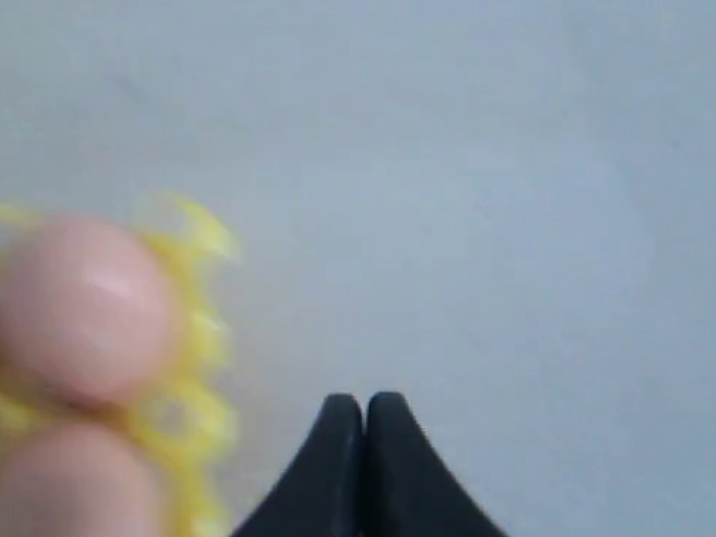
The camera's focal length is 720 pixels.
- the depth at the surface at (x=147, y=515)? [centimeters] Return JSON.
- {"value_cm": 16.3}
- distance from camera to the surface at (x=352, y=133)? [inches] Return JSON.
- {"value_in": 9.0}
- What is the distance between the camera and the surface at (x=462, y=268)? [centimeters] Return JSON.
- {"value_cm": 21.1}
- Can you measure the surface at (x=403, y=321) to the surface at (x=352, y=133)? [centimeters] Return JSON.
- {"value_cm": 6.3}
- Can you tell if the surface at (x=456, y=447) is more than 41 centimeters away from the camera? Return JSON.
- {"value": false}
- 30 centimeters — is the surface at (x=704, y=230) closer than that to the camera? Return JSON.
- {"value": true}
